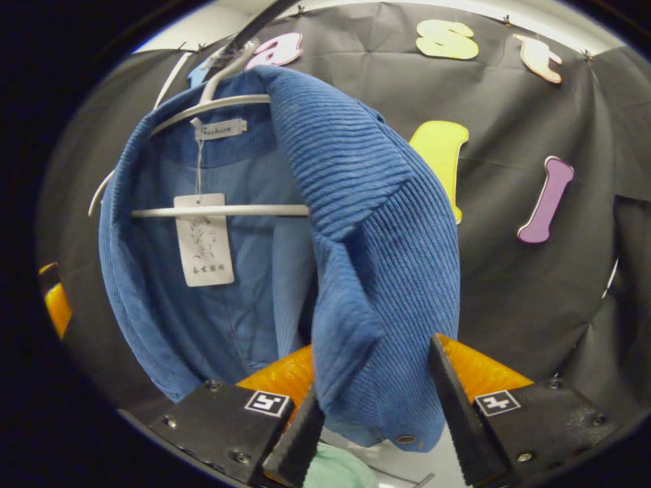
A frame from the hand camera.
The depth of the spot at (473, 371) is 0.075 meters.
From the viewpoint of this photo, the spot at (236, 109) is 0.140 meters away.
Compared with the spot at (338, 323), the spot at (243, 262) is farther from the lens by 0.123 meters.
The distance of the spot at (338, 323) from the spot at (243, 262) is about 0.147 meters.
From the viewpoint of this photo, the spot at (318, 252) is 0.098 meters away.
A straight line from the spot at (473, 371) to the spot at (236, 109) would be 0.236 meters long.
